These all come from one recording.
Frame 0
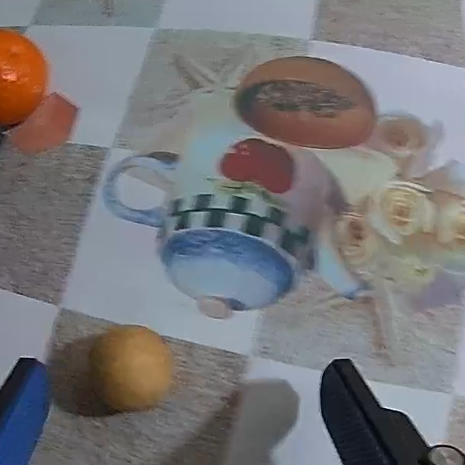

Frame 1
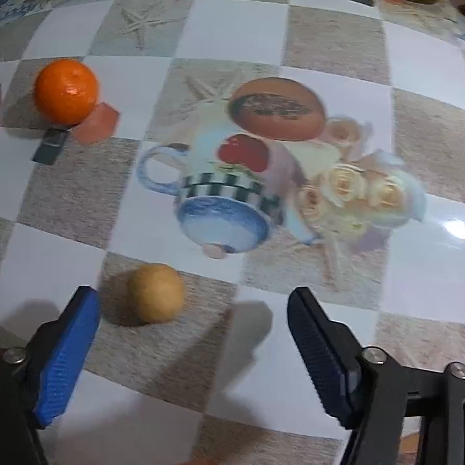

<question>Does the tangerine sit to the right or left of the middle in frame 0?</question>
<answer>Left.</answer>
